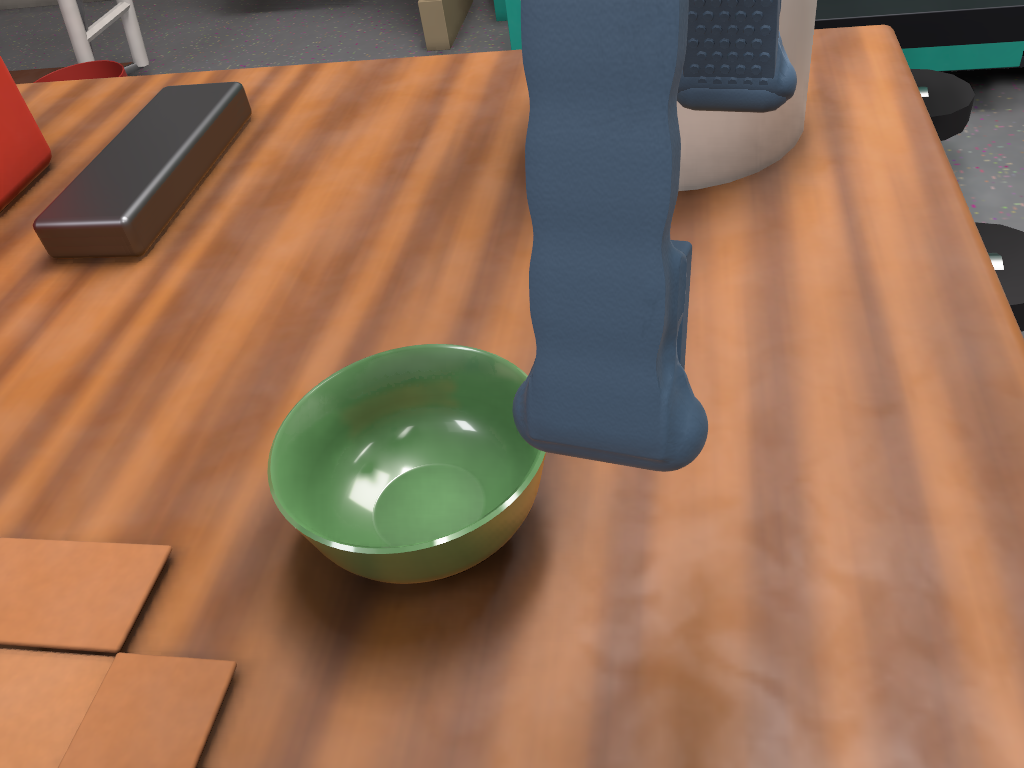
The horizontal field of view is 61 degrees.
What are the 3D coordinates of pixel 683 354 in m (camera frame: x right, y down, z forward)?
(0.030, -0.005, 0.152)

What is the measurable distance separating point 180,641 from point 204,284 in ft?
0.82

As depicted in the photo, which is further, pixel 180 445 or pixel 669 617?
pixel 180 445

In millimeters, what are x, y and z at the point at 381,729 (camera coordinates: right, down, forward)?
(-46, 121, 304)

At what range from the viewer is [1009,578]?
0.32 m

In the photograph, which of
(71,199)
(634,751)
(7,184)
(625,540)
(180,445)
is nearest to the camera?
(634,751)

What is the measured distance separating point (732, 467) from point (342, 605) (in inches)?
6.72

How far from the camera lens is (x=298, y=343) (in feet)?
1.55

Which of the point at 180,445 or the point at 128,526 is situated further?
the point at 180,445

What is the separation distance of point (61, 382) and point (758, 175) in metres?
0.42

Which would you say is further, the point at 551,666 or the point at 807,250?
the point at 807,250

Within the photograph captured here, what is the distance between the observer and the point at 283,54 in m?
3.04

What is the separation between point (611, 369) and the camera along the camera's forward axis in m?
0.14

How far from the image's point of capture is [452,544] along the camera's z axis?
0.30 meters

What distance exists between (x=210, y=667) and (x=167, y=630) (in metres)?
0.04

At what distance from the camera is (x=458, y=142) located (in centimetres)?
61.8

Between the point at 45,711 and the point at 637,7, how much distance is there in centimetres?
32.7

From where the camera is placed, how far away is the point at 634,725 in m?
0.29

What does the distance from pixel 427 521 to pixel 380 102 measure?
43.2 cm

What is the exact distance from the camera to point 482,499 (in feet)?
1.20

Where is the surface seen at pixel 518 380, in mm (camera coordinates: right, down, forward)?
(3, -1, 356)

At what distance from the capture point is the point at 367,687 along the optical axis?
12.46 inches

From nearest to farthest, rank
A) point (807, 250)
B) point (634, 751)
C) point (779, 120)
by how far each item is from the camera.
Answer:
point (634, 751) → point (807, 250) → point (779, 120)
